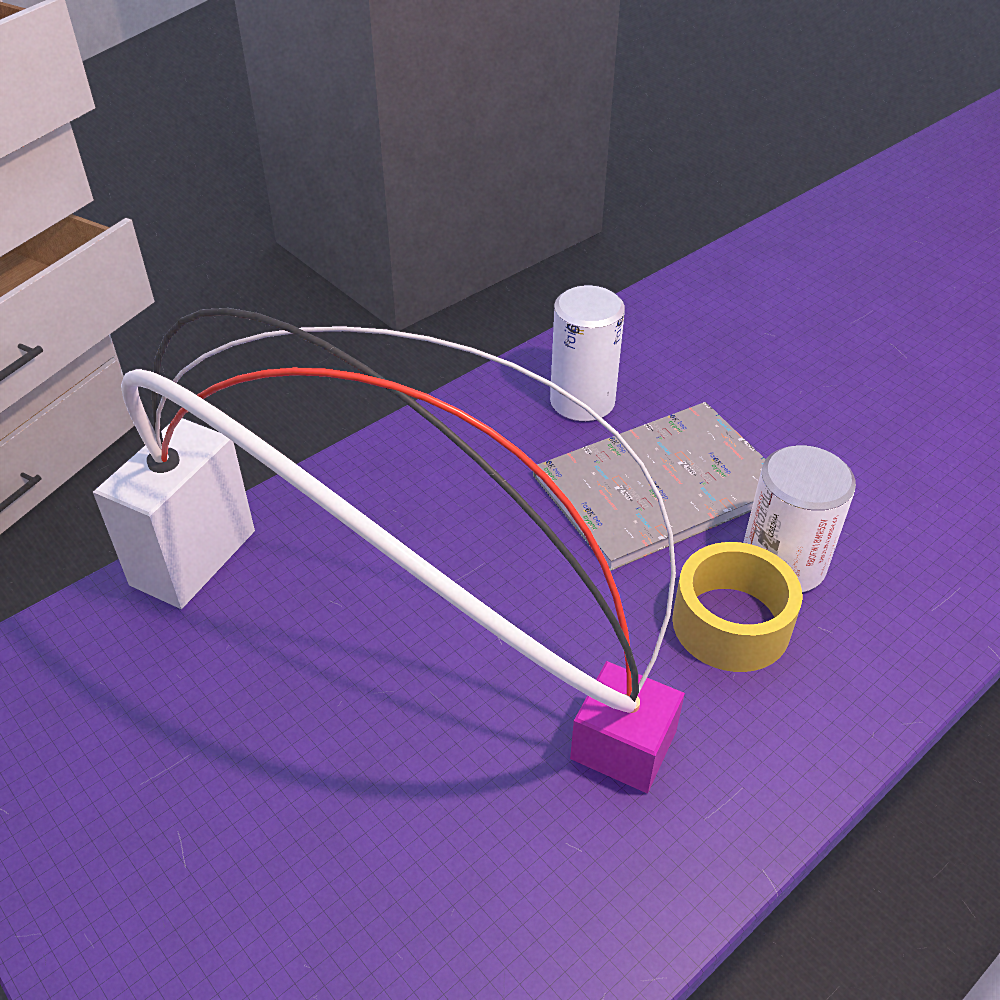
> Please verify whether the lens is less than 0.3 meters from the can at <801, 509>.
nope
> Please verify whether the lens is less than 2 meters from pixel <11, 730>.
yep
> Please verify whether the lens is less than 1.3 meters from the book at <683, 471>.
yep
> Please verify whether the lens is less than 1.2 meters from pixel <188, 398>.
yep
